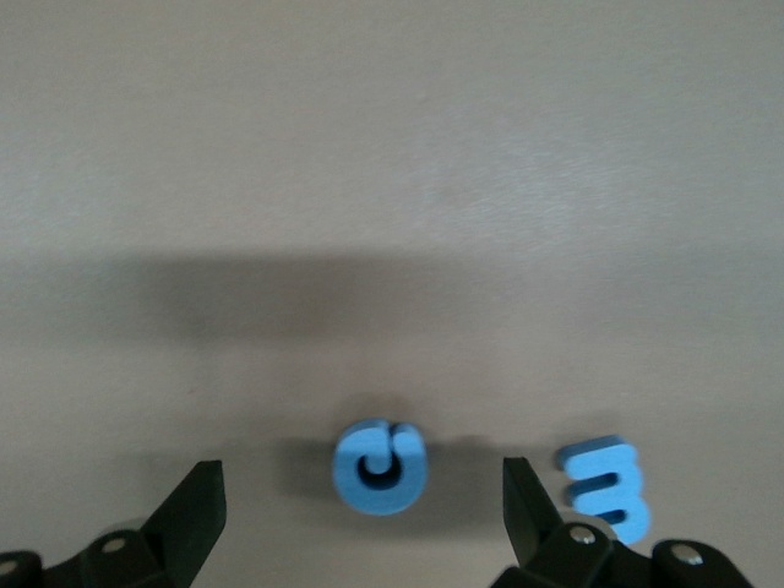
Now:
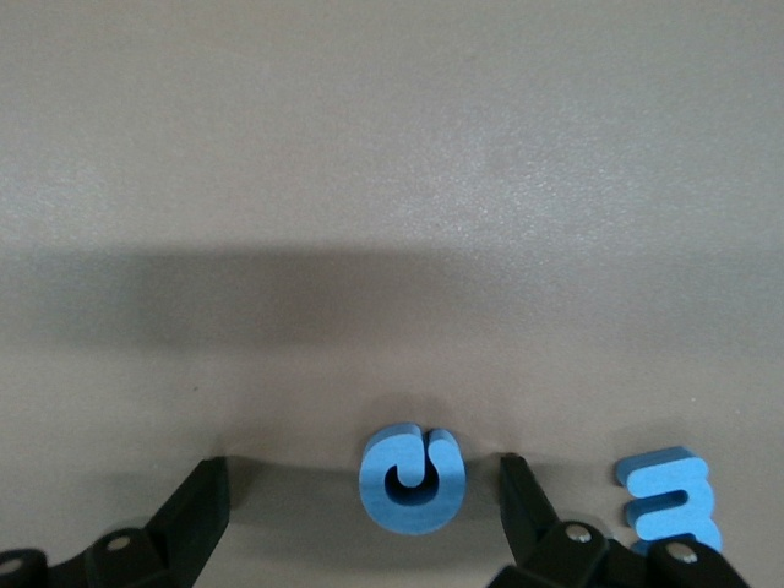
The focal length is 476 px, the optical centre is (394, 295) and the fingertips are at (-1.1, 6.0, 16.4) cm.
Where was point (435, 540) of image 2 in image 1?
[403, 520]
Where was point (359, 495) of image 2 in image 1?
[334, 482]
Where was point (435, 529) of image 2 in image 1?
[400, 510]
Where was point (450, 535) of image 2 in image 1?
[415, 516]
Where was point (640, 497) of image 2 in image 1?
[578, 480]
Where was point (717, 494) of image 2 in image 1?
[645, 475]
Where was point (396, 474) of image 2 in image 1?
[365, 463]
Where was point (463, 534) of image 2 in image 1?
[427, 514]
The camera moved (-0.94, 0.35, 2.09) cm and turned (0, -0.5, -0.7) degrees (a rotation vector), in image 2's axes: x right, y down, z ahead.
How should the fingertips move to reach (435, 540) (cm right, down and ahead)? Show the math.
Match in image 1: (403, 520)
Lens distortion: small
Without the rotation = (403, 520) rotated by (0, 0.5, 0.7) degrees = (404, 520)
Disparity in x = 404 - 435 = -31 px
Pixels from centre = 404 - 394 = 10 px
Depth = (focal length · move right - pixels from centre · move ahead) / disparity = (476 · (-0.94) - 10 · 2.09) / (-31) = (-447.44 - 20.9) / (-31) = -468.34 / (-31) = 15.1 cm
Right of the camera = (x - centre x) · depth / focal length = (435 - 394) · 15.1 / 476 = 1.3 cm
Down from the camera = (y - centre y) · depth / focal length = (540 - 295) · 15.1 / 476 = 7.8 cm
Offset = (right, down, depth) - fingertips = (1.3, 7.8, 15.1) - (-1.1, 6.0, 16.4) = (2.4, 1.8, -1.3) cm
Between the fingers? maybe
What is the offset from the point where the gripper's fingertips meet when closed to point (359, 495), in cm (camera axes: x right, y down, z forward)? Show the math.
Match in image 1: (334, 482)
Lens distortion: small
Without the rotation = (334, 482) rotated by (0, 0.5, 0.7) degrees = (336, 481)
Disparity in x = 336 - 359 = -23 px
Pixels from centre = 336 - 394 = -58 px
Depth = (focal length · move right - pixels from centre · move ahead) / disparity = (476 · (-0.94) - (-58) · 2.09) / (-23) = (-447.44 - (-121.22)) / (-23) = -326.22 / (-23) = 14.2 cm
Right of the camera = (x - centre x) · depth / focal length = (359 - 394) · 14.2 / 476 = -1.0 cm
Down from the camera = (y - centre y) · depth / focal length = (495 - 295) · 14.2 / 476 = 6.0 cm
Offset = (right, down, depth) - fingertips = (-1.0, 6.0, 14.2) - (-1.1, 6.0, 16.4) = (0.1, 0.0, -2.2) cm
Between the fingers? yes
